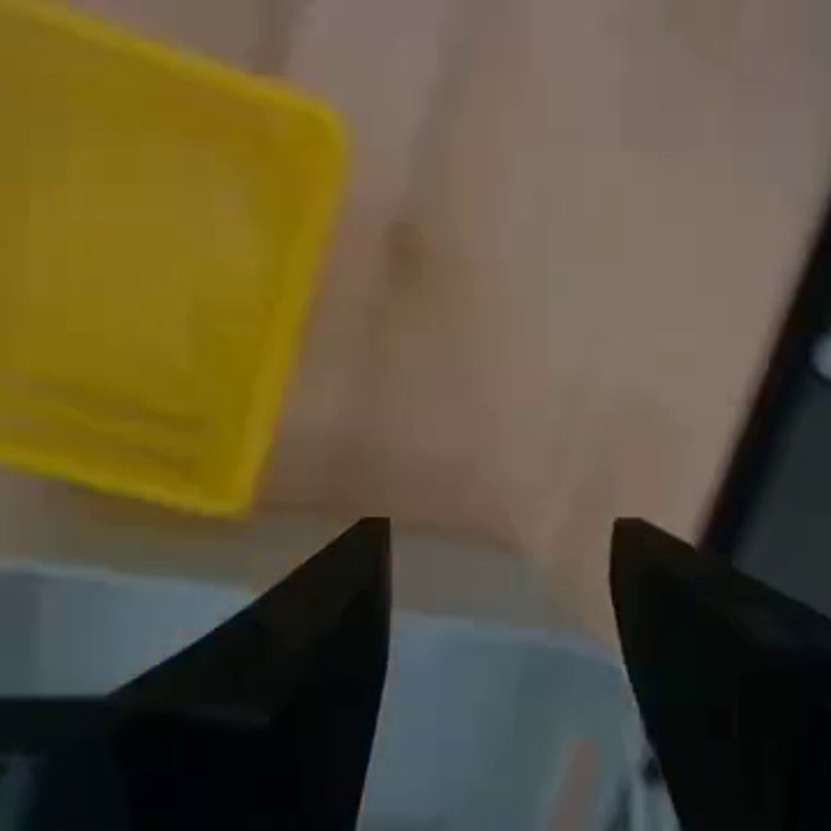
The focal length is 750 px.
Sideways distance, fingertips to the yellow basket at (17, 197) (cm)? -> From here, 14.4 centimeters left.
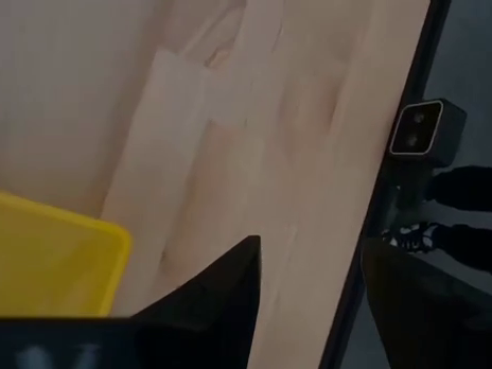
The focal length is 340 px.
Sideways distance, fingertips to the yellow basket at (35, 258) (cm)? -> From here, 16.8 centimeters left.
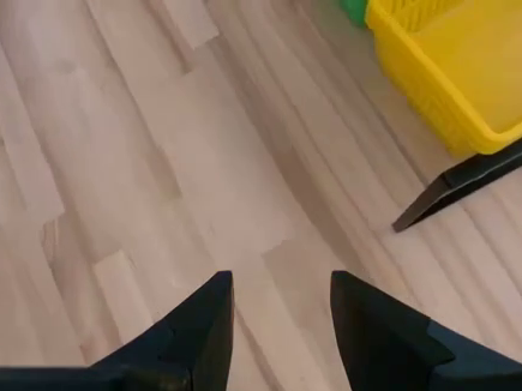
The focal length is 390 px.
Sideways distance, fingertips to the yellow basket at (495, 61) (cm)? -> From here, 16.0 centimeters right.
